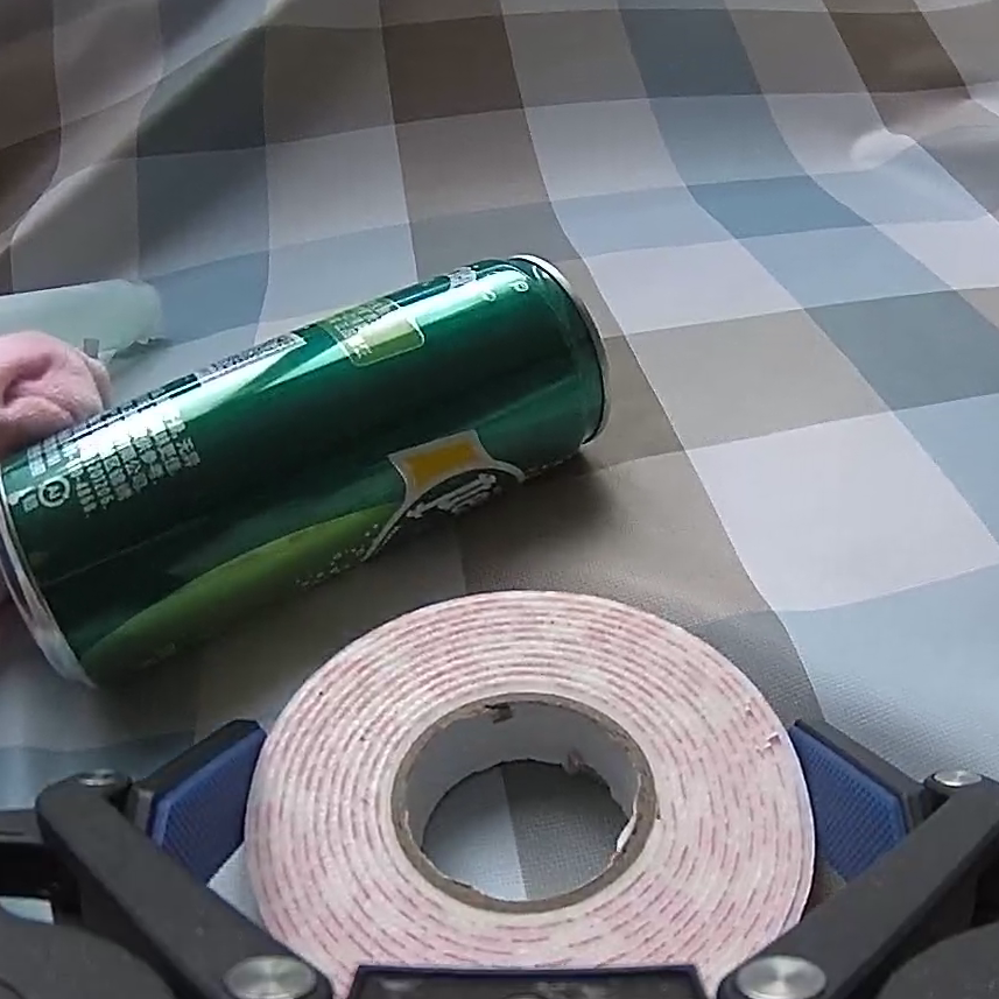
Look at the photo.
1. Which one is closer to the lens, the green can at x=272, y=469 or the foam tape roll at x=465, y=684, in this image?
The foam tape roll
2. Judging by the image, how wide do you think the green can at x=272, y=469 is (mm)?
52 mm
